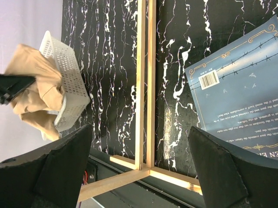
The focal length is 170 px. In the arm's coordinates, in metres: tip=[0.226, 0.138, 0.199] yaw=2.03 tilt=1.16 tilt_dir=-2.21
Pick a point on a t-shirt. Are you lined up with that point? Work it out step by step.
T-shirt: pixel (36, 83)
Going straight down, the gripper lands at: (217, 123)
Gap right in the image ~ -0.429 m
Gap up in the image ~ 0.112 m
Image right, in the arm's axes = (cos(yaw), sin(yaw)) = (cos(2.03), sin(2.03)) = (-0.443, 0.896)
Image up, in the arm's axes = (-sin(yaw), cos(yaw)) = (-0.896, -0.443)
Move = gap right * image right + gap up * image up = -0.429 * (-0.443, 0.896) + 0.112 * (-0.896, -0.443) = (0.090, -0.434) m
New position = tip + move = (0.226, 0.138) + (0.090, -0.434) = (0.316, -0.296) m
Length of the move = sqrt(0.090**2 + (-0.434)**2) = 0.443 m
Lined up (within 0.02 m)? 0.443 >= 0.02, so no
